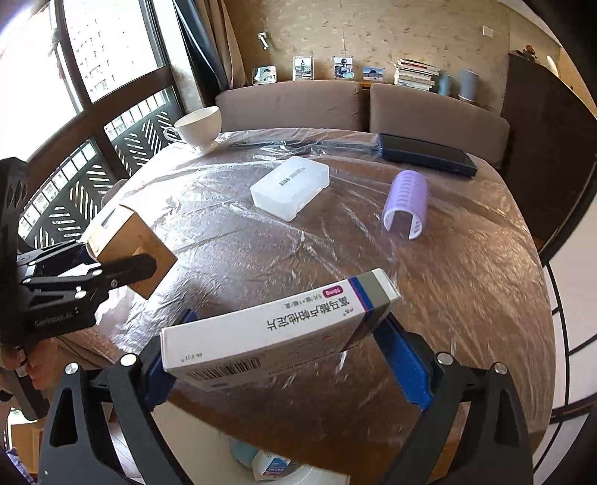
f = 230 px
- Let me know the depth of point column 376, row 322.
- Along the camera's viewing axis, point column 376, row 322 is 9.5 cm out.
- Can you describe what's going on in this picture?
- A black gripper with blue pads holds a long white carton over a plastic-covered table with a cup, a white plastic box, a purple curved object and a dark flat case on it, while another gripper on the left holds a small brown box.
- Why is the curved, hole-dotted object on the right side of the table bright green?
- It isn't green; it's light purple.
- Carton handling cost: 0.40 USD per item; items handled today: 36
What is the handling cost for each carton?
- The handling cost is 0.40 USD per item.
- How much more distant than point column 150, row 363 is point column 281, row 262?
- The distance from the camera to point column 281, row 262 exceeds that to point column 150, row 363 by 13.3 cm.
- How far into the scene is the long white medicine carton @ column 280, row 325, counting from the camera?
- The z-distance from the camera to the long white medicine carton @ column 280, row 325 is 7.7 cm.
